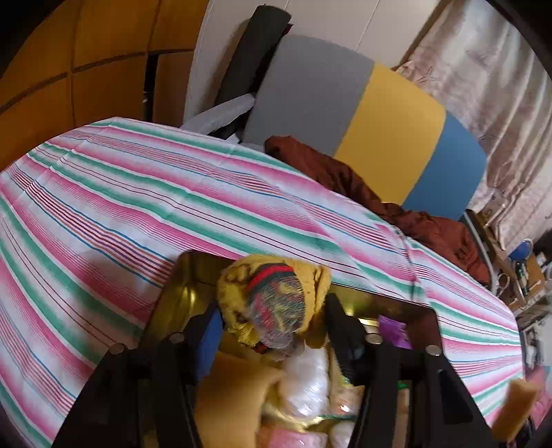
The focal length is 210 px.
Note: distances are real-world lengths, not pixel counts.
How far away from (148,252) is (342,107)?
79.9cm

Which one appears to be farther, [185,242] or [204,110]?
[204,110]

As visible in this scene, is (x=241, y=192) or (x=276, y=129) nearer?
(x=241, y=192)

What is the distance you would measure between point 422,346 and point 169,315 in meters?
0.27

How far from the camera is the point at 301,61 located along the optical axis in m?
0.59

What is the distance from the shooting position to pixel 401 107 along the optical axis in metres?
0.60

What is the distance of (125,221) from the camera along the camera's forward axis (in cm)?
20.9

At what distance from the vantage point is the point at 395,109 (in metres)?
0.61

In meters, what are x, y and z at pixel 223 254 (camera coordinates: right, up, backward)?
(-0.055, -0.014, -0.224)

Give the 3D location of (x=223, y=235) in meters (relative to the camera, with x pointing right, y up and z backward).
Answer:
(-0.058, 0.006, -0.239)

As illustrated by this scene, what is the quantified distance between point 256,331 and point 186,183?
24.5 cm

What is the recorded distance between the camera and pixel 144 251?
196mm

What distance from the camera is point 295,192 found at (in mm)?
319

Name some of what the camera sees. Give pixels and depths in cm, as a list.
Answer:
- tan sponge (235, 389): 10.5 cm
- shiny gold box (193, 265): 16.9 cm
- white plastic bag (307, 379): 13.2 cm

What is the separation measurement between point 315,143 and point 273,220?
63.2 cm

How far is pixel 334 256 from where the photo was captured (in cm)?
25.8

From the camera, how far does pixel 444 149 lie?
24.86 inches
